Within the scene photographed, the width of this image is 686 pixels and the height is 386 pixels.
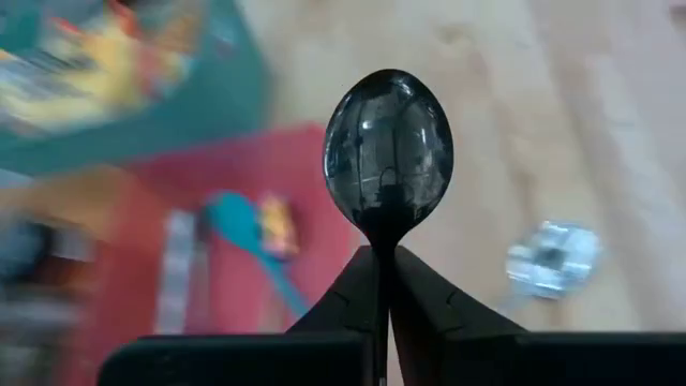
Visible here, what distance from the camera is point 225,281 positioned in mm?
286

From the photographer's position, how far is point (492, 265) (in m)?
0.234

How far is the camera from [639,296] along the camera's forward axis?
0.204 meters

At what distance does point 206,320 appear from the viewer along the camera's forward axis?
277 mm

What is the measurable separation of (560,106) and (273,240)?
0.807ft

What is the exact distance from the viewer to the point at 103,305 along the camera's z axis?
0.834 ft

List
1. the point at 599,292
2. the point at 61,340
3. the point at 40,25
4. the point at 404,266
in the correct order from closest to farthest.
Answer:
the point at 404,266 → the point at 599,292 → the point at 61,340 → the point at 40,25

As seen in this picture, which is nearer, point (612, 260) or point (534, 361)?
point (534, 361)

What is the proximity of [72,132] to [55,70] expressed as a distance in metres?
0.087

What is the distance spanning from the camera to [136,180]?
0.950 ft

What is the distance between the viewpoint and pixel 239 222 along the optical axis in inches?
11.87

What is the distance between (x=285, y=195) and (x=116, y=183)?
0.135 meters

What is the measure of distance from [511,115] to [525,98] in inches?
0.75

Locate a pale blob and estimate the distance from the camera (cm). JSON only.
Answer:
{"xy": [551, 258], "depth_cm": 22.5}

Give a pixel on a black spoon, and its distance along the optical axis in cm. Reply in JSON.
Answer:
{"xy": [388, 150], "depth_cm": 9.0}

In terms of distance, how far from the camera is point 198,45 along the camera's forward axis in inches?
9.35

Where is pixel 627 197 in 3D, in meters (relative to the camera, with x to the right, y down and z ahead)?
(0.185, 0.001, 0.226)

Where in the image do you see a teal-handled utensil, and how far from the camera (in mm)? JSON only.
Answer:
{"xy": [248, 231], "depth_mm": 296}

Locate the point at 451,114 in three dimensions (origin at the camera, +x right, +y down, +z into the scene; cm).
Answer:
(8.8, -6.9, 28.9)

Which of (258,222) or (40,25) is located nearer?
(258,222)
